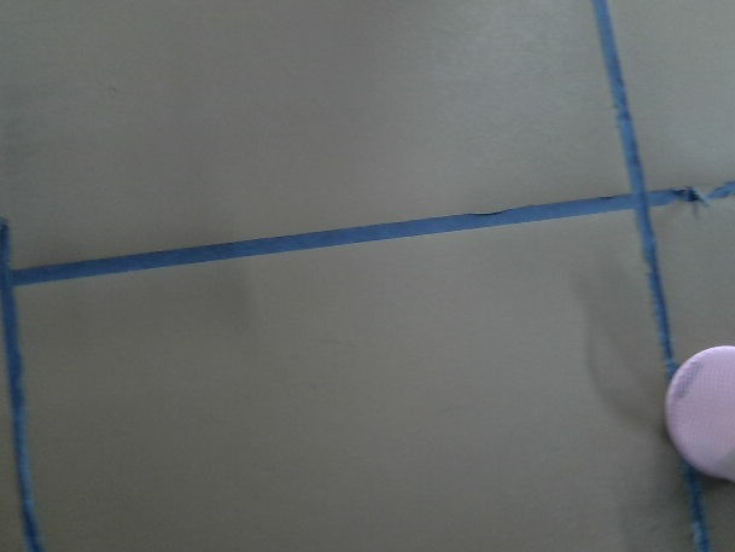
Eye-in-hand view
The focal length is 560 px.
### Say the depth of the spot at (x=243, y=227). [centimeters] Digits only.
35.0

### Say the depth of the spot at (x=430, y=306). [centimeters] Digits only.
35.0

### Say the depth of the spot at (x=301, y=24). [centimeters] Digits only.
36.4

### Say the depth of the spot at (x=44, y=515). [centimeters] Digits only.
32.8

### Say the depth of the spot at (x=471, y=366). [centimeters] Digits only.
34.8

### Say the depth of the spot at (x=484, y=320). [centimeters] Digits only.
35.1

